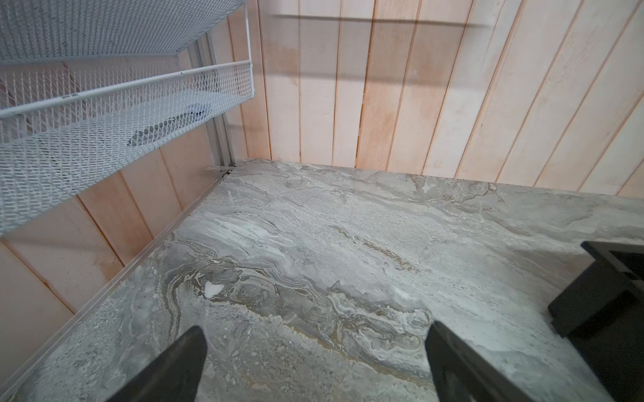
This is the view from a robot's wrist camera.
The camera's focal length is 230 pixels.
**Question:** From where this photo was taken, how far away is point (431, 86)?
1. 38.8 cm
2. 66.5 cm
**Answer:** 1. 38.8 cm

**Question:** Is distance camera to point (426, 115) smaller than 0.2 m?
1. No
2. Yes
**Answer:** 1. No

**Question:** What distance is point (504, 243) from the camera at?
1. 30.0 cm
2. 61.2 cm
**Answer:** 1. 30.0 cm

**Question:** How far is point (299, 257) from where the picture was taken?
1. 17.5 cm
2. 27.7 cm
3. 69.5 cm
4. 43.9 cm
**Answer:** 2. 27.7 cm

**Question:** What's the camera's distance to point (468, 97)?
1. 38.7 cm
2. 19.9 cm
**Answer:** 1. 38.7 cm

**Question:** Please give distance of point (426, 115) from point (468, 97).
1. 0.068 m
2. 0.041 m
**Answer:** 1. 0.068 m

